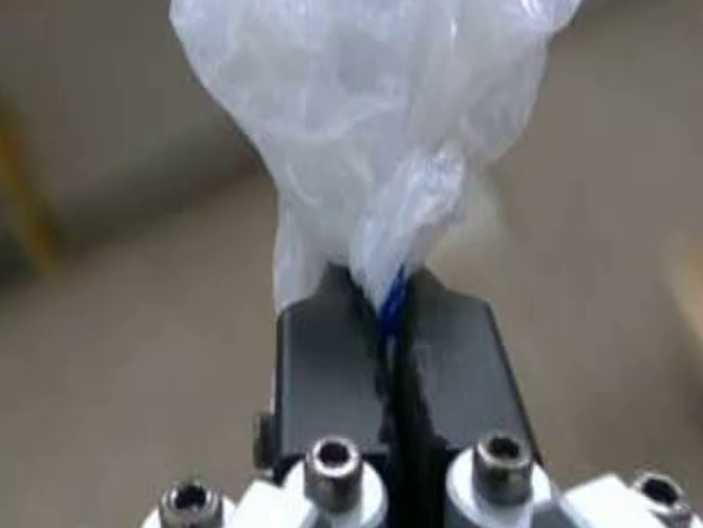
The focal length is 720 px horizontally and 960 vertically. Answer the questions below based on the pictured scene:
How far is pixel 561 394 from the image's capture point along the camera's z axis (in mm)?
839

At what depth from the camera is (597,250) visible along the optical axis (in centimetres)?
109.9

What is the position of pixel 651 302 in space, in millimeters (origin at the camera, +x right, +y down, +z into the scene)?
(379, 37, 928)

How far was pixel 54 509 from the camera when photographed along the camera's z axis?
3.301ft

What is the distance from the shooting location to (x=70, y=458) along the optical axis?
1120 mm

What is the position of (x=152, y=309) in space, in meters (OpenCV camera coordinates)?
(-0.395, 0.068, 1.392)

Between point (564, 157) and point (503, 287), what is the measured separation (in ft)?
1.486

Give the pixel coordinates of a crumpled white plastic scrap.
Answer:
(379, 38)

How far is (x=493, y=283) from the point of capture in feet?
3.699

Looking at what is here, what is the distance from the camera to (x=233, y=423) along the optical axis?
994 millimetres

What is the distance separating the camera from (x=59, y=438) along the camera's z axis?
120.2cm

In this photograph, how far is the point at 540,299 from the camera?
103.7 centimetres
